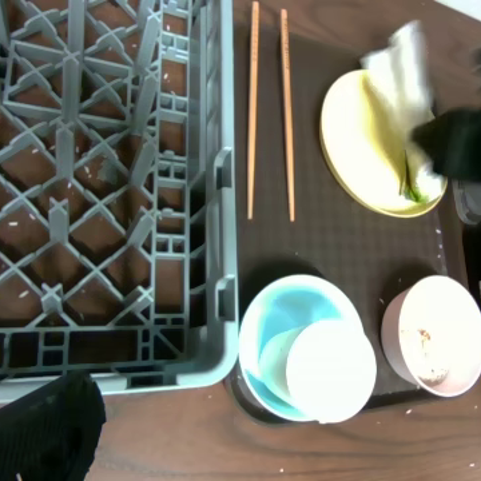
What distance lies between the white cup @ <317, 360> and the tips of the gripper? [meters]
0.234m
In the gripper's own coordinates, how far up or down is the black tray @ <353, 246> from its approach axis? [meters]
down 0.139m
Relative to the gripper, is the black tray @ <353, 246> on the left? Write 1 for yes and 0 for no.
0
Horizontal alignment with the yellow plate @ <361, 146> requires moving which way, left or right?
right
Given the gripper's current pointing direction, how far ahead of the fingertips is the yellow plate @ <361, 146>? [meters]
0.431m
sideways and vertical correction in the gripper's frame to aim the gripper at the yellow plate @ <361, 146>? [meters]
right 0.069m, down 0.051m
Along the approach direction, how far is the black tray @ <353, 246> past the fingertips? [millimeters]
349mm
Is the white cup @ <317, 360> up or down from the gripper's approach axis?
down
